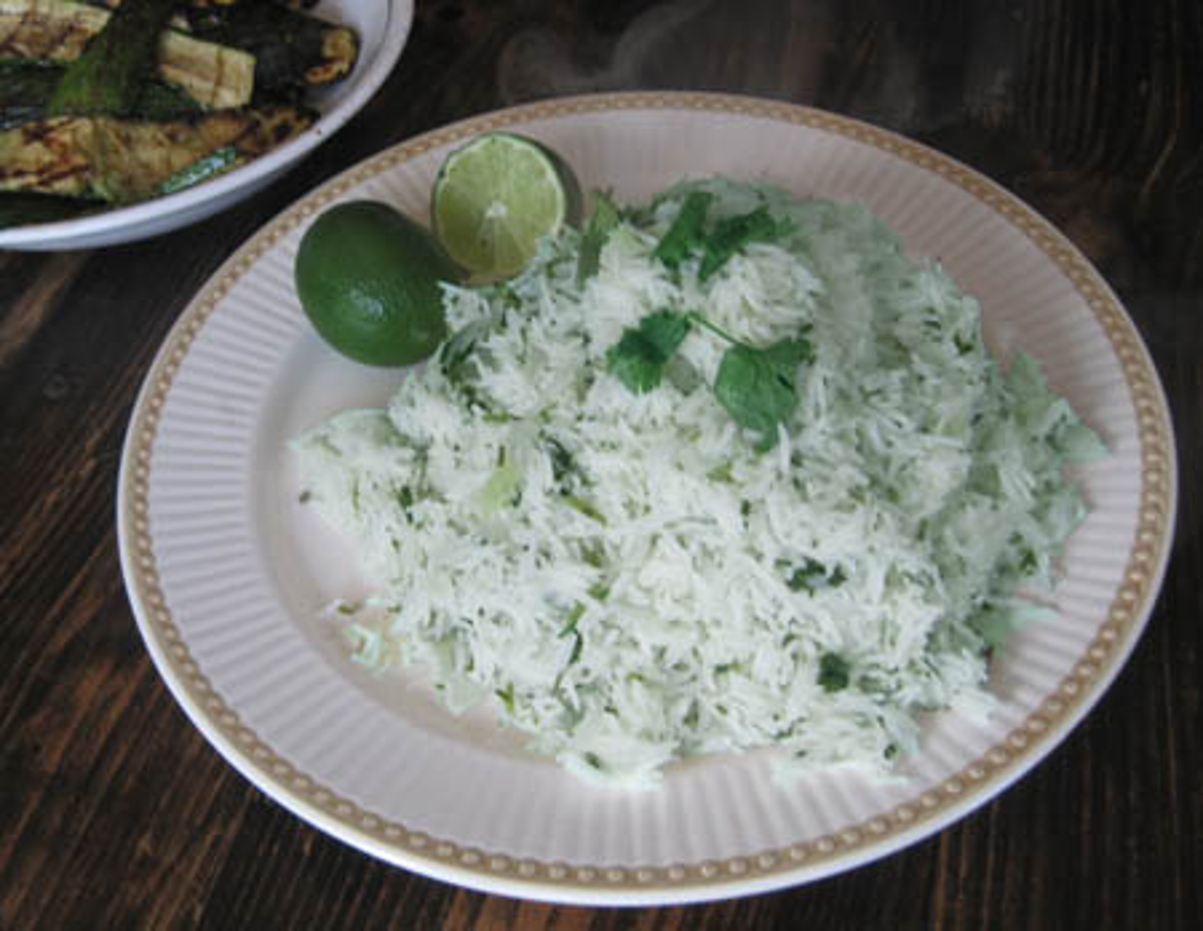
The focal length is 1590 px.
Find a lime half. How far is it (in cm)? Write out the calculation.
Location: (501, 201)
Opposite edges: (445, 247), (557, 156)
Apparent span = √((557 − 445)² + (247 − 156)²) = 144 px
True span ≈ 4.3 cm
Distance from the camera = focal length × true span / apparent span = 1590 × 4.3 / 144 = 47.5 cm
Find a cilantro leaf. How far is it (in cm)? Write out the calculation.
Location: (760, 386)
Opposite edges: (747, 426), (781, 341)
Apparent span = √((781 − 747)² + (426 − 341)²) = 92 px
True span ≈ 2.1 cm
Distance from the camera = focal length × true span / apparent span = 1590 × 2.1 / 92 = 36.3 cm
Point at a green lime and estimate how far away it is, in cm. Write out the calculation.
Location: (372, 284)
Opposite edges: (324, 212), (426, 357)
Apparent span = √((426 − 324)² + (357 − 212)²) = 177 px
True span ≈ 4.9 cm
Distance from the camera = focal length × true span / apparent span = 1590 × 4.9 / 177 = 44.0 cm
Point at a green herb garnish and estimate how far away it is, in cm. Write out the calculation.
Location: (733, 381)
Opposite edges: (618, 341), (795, 394)
Apparent span = √((795 − 618)² + (394 − 341)²) = 185 px
True span ≈ 4.2 cm
Distance from the camera = focal length × true span / apparent span = 1590 × 4.2 / 185 = 36.1 cm
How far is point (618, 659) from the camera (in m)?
0.389
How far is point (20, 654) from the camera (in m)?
0.433
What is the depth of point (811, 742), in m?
0.376
